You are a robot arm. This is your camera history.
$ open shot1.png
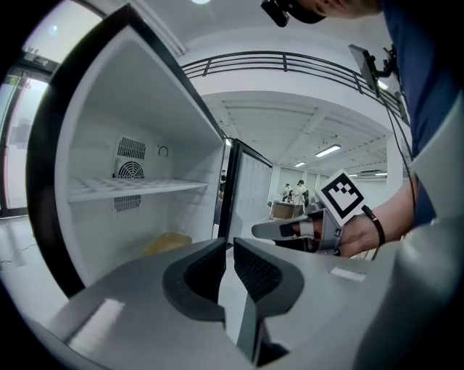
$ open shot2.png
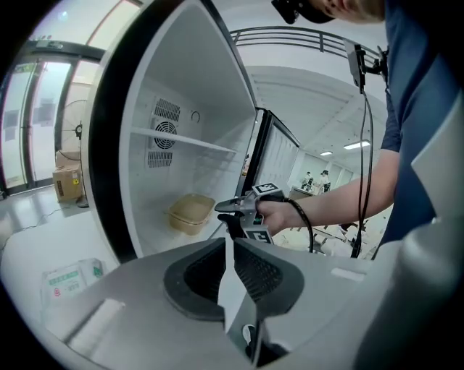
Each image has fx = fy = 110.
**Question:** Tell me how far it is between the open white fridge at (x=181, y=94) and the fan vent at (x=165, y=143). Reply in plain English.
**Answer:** Somewhere around 16.0 cm.

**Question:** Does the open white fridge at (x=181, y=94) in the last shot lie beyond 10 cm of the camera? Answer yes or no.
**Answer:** yes

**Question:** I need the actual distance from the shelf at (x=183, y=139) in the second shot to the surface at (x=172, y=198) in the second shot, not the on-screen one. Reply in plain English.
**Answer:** approx 31.3 cm

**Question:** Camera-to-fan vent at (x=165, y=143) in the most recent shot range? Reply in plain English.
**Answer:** Close to 28.9 cm.

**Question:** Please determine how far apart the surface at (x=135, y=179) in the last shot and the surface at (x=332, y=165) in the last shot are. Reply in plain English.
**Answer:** That's roughly 680.1 cm.

